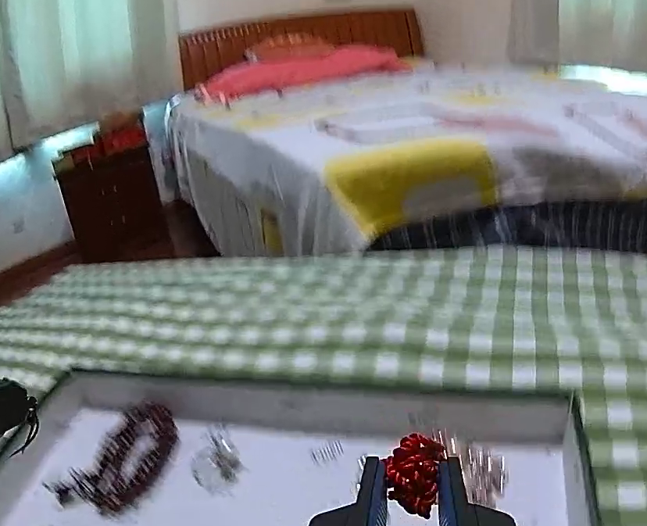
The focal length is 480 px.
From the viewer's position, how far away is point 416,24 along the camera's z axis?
8.540 ft

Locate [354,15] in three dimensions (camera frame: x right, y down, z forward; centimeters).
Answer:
(11.0, -141.3, 247.9)

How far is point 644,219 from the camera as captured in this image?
717mm

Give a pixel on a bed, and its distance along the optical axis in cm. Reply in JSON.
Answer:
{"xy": [491, 163], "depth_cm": 56.9}

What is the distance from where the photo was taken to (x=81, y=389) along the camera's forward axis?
308 mm

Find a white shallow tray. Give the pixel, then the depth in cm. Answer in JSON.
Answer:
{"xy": [296, 402], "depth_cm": 25.2}

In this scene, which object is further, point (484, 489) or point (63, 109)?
point (63, 109)

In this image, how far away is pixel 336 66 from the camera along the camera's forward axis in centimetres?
205.0

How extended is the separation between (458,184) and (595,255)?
19.7cm

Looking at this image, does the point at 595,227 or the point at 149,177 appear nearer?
the point at 595,227

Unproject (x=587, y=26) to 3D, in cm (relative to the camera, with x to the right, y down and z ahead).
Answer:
(90.3, -93.6, 144.6)

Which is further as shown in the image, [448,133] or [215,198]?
[215,198]

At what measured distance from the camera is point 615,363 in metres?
0.251

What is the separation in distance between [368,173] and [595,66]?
1.469 m

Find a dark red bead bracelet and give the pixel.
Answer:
(136, 456)

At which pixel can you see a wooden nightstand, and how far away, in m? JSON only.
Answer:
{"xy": [116, 206], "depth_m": 2.044}

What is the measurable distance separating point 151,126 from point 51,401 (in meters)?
2.213

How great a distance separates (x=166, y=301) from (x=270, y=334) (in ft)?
0.473

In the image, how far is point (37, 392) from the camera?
34.7 centimetres

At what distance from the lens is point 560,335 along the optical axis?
290 millimetres

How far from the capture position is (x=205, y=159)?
4.046 feet
